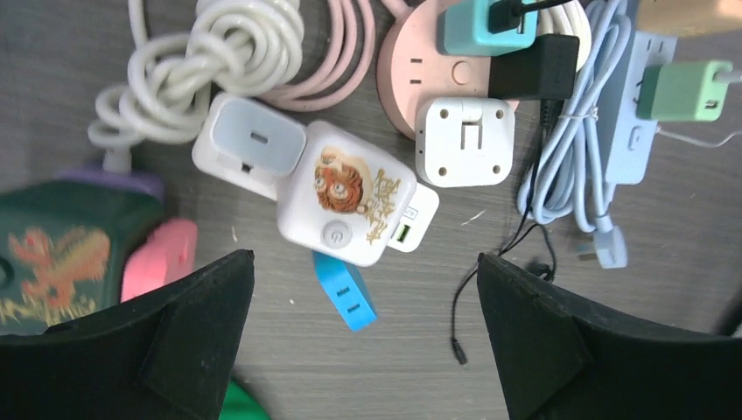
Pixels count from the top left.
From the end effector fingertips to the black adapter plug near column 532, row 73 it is 15.3 centimetres.
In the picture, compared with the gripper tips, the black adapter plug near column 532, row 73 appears higher.
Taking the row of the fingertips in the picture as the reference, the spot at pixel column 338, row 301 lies below it.
